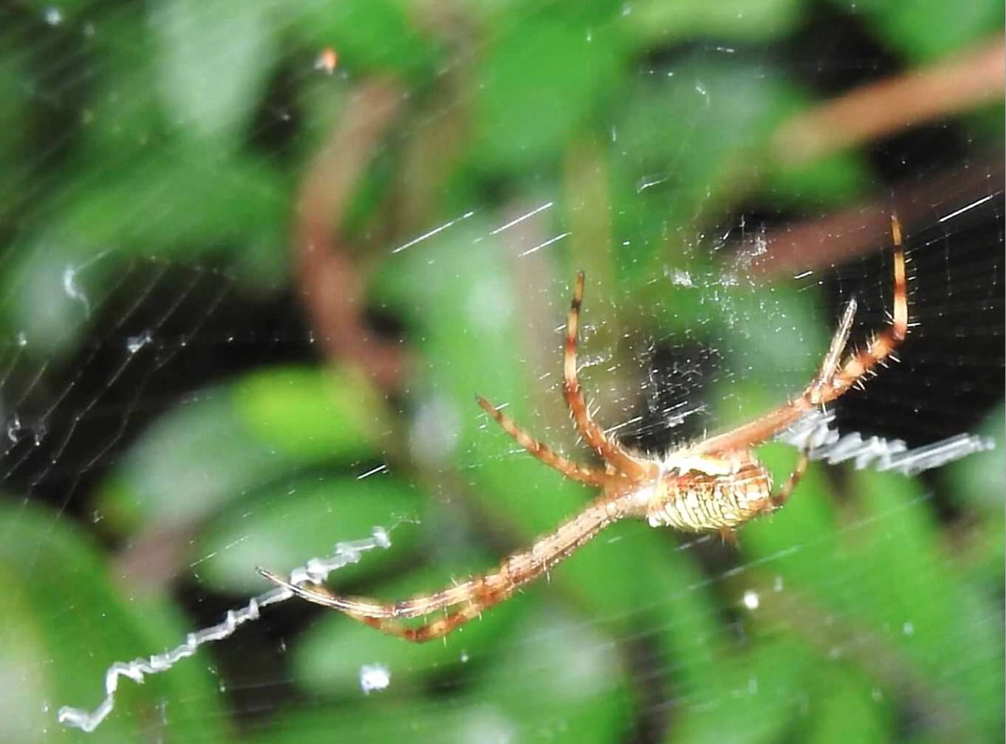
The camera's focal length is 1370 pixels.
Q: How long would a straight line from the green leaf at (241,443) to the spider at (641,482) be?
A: 1.4 inches.
